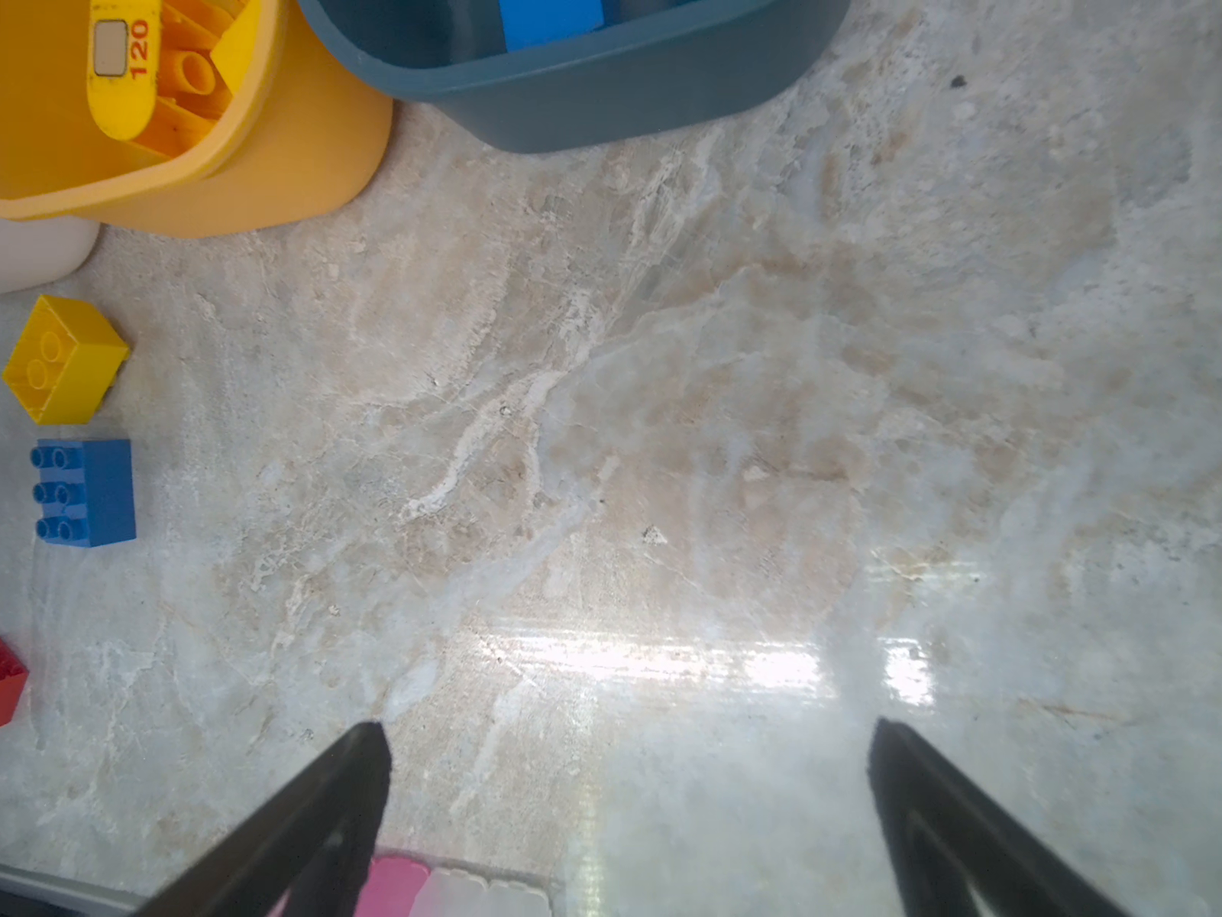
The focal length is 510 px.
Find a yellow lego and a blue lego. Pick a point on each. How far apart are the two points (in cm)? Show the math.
Yellow lego: pixel (69, 351), depth ≈ 23.8 cm
Blue lego: pixel (85, 491), depth ≈ 24.3 cm
Gap in the image plane ≈ 6.1 cm
Depth gap = 24.3 - 23.8 = 0.5 cm
Distance = √(gap in the image plane² + depth gap²) = √(6.1² + 0.5²) = 6.1 cm
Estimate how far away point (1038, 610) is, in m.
0.16
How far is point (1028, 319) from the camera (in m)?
0.16
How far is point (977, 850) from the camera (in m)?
0.07
